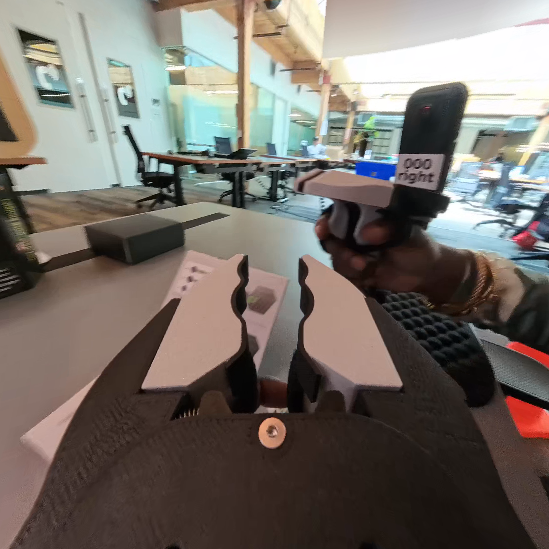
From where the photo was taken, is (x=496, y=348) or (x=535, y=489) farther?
(x=496, y=348)

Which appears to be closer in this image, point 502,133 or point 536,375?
point 536,375

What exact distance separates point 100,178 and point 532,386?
17.831 feet

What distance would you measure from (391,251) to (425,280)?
48 mm

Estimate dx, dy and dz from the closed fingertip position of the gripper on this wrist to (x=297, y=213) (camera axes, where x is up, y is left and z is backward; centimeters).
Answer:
(98.4, -38.0, -360.6)

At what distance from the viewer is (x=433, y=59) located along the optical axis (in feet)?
14.662

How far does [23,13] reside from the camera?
286.4 cm

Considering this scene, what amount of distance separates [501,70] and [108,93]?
270.16 inches

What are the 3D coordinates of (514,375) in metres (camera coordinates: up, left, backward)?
(-0.143, -0.342, -0.328)

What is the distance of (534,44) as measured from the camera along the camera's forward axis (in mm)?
3709

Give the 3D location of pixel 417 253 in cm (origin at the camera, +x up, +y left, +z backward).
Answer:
(1.9, -12.5, -20.2)

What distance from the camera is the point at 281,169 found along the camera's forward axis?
3831 mm

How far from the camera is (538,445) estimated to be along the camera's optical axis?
0.881 metres

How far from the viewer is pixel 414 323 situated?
27.2 centimetres

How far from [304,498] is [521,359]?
1.626 ft

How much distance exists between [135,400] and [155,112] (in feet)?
20.215

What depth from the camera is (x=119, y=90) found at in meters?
3.999

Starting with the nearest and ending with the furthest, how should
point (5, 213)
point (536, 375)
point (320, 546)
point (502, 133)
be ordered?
1. point (320, 546)
2. point (5, 213)
3. point (536, 375)
4. point (502, 133)

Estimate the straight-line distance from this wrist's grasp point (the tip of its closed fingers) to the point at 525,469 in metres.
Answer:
0.231

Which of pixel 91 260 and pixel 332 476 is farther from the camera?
pixel 91 260

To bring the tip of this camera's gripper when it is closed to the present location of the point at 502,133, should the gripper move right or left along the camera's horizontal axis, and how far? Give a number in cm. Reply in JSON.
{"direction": "right", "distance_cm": 492.5}

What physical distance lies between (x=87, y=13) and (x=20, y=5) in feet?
2.748

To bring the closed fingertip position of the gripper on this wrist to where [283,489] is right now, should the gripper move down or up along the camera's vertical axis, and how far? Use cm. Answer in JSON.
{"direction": "down", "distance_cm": 4.9}

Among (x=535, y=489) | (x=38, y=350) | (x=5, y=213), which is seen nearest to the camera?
(x=535, y=489)

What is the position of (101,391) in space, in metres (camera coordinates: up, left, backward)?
(-0.031, 0.046, -0.061)

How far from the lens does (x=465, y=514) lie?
39mm

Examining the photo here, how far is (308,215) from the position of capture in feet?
12.135
